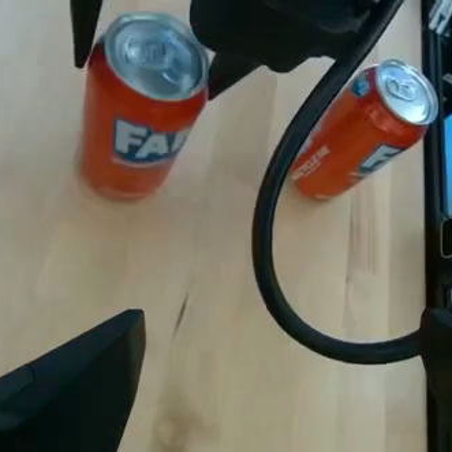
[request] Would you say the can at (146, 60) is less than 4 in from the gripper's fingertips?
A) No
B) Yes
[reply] A
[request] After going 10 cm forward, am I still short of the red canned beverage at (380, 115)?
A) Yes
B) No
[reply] A
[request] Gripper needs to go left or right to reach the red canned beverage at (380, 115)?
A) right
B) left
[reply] A
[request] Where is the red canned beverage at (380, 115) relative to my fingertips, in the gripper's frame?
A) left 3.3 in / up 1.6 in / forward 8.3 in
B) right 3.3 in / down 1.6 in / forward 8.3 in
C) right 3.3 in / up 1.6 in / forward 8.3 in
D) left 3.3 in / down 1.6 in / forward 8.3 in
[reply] C
